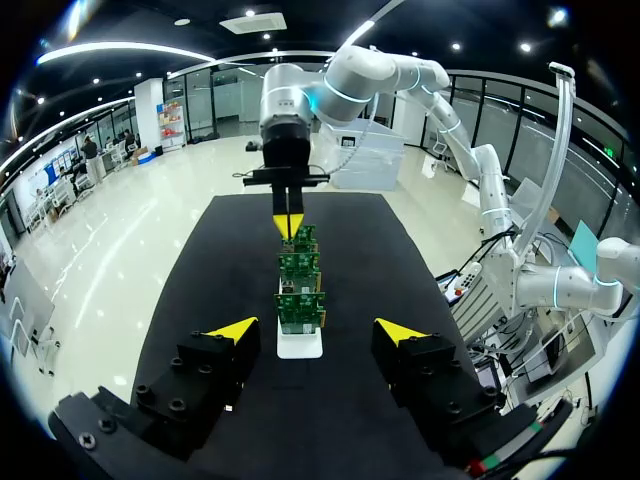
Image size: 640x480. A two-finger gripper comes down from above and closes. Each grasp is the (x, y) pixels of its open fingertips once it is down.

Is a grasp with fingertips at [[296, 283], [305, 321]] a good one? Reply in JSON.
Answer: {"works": true}

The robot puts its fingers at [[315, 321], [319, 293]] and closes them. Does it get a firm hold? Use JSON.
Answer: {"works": true}

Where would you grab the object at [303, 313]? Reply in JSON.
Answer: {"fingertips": [[273, 300], [328, 304]]}

